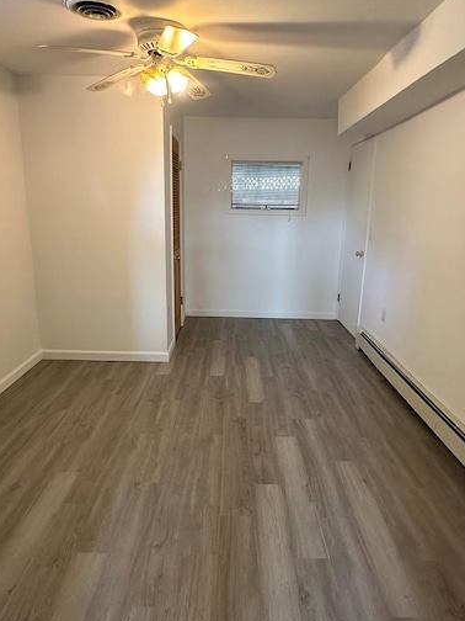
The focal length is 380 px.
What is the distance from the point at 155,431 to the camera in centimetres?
249

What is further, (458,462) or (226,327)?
(226,327)

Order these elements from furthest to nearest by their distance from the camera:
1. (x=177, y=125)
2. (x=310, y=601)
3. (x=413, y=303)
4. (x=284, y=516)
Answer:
(x=177, y=125) > (x=413, y=303) > (x=284, y=516) > (x=310, y=601)

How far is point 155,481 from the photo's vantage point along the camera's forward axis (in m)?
2.06

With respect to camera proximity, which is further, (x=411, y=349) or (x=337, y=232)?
(x=337, y=232)

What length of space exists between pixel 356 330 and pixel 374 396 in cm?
125

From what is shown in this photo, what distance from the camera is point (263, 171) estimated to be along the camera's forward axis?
4467mm

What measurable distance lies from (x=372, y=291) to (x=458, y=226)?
4.73ft

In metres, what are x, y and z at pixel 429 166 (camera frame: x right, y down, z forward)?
(1.36, -0.99, 2.62)

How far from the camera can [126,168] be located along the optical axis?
10.2 feet

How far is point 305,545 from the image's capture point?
5.58ft

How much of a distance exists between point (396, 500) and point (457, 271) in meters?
1.34

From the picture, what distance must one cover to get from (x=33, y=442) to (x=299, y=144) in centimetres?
393

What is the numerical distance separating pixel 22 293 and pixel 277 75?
2666 mm

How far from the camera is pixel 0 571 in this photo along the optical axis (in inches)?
60.9

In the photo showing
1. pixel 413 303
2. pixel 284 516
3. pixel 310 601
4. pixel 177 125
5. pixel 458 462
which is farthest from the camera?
pixel 177 125

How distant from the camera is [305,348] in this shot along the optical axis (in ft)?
13.1

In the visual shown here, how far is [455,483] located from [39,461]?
2.31m

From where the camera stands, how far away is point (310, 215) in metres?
4.57

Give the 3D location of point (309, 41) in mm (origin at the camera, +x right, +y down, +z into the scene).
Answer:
(447, -1573, 2201)

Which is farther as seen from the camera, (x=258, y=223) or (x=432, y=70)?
(x=258, y=223)

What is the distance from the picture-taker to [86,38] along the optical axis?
2221 mm

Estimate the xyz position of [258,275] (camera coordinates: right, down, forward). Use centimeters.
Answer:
(33, -45, 477)
